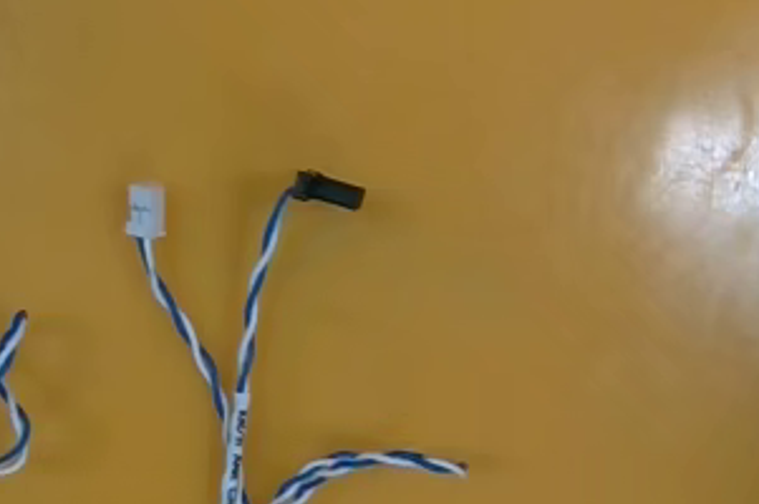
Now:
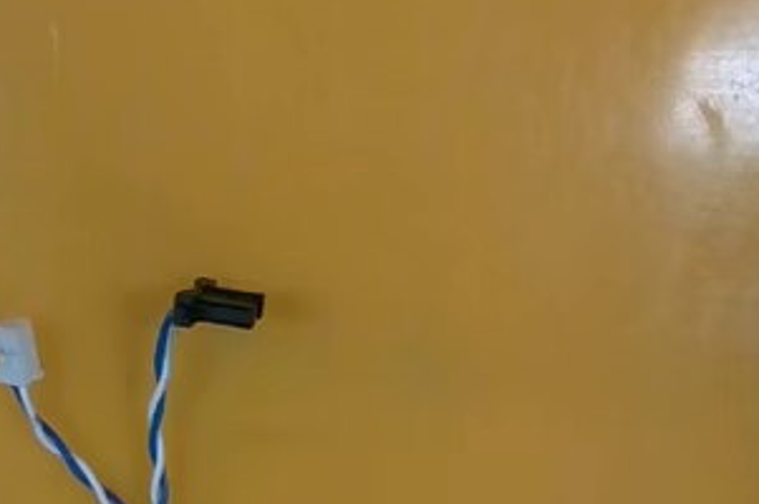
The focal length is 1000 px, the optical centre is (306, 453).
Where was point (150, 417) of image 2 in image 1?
[250, 284]
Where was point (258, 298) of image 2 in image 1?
[360, 190]
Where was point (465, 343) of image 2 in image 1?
[519, 260]
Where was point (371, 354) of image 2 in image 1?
[441, 258]
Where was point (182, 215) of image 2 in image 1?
[303, 116]
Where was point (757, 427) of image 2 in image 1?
[749, 367]
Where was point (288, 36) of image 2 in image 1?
out of view
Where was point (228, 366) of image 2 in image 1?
[320, 251]
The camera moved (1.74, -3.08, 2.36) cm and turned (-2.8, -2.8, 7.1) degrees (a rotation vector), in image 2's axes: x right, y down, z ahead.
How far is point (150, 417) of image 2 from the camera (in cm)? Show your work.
Match in image 1: (250, 284)
Lens distortion: small
Corrected for the turn = (250, 284) rotated by (2.8, 2.8, -7.1) degrees = (275, 239)
Disparity in y = 239 - 417 = -178 px
Pixels from centre = 239 - 453 = -214 px
Depth = (focal length * move down - pixels from centre * move ahead) / disparity = (1000 * (-3.08) - (-214) * 2.36) / (-178) = (-3080 - (-505.04)) / (-178) = -2574.96 / (-178) = 14.5 cm
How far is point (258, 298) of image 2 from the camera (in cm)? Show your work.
Match in image 1: (360, 190)
Lens distortion: small
Corrected for the turn = (360, 190) rotated by (2.8, 2.8, -7.1) degrees = (374, 128)
Disparity in y = 128 - 298 = -170 px
Pixels from centre = 128 - 453 = -325 px
Depth = (focal length * move down - pixels from centre * move ahead) / disparity = (1000 * (-3.08) - (-325) * 2.36) / (-170) = (-3080 - (-767)) / (-170) = -2313 / (-170) = 13.6 cm
